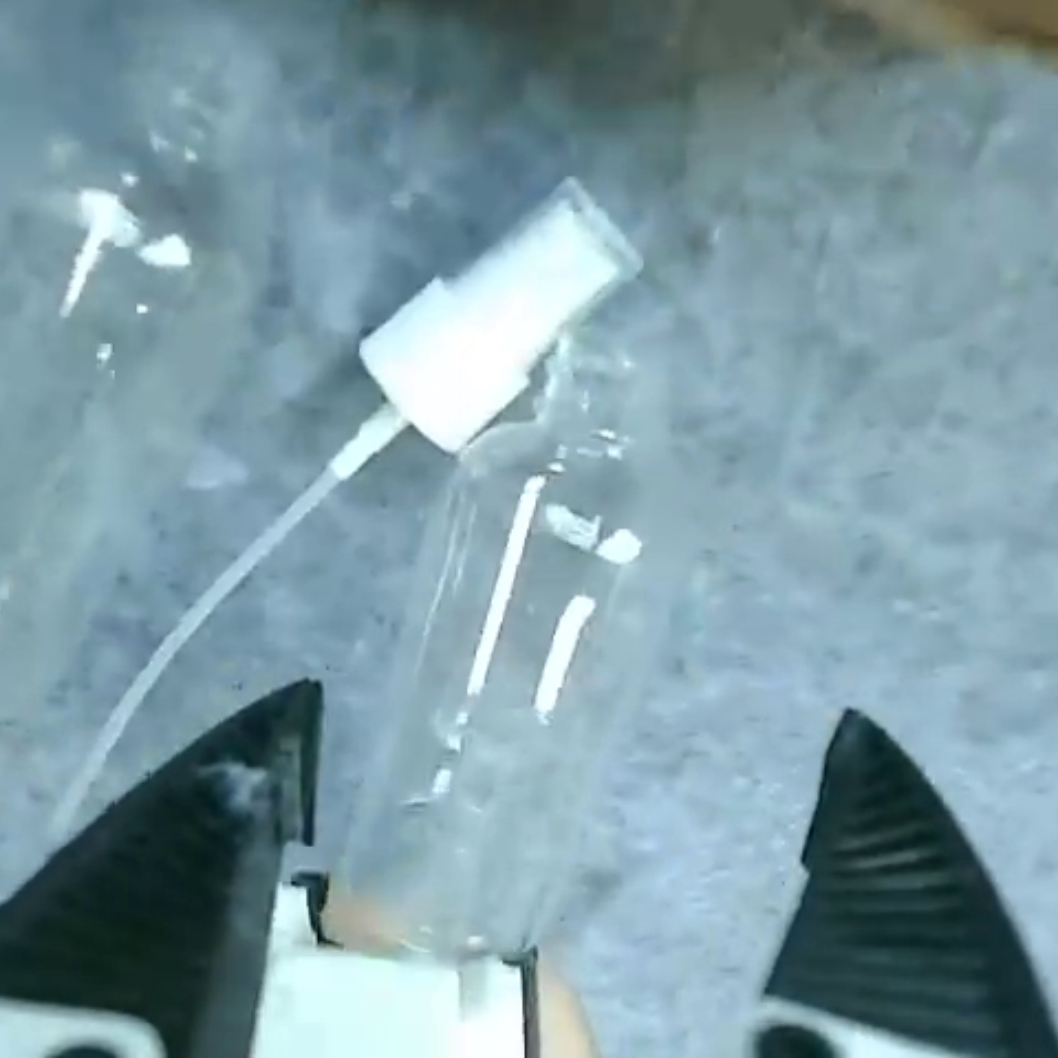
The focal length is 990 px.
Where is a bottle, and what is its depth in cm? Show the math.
Location: (552, 571)
Opposite edges: (411, 608), (642, 687)
Size in pixels = sqrt((642 - 411)**2 + (687 - 608)**2) = 244 px
Physical size ~ 4.9 cm
Distance from the camera = focal length * physical size / size in pixels = 990 * 4.9 / 244 = 19.9 cm
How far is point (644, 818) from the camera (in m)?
0.21
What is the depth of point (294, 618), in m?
0.19
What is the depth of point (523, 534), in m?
0.18
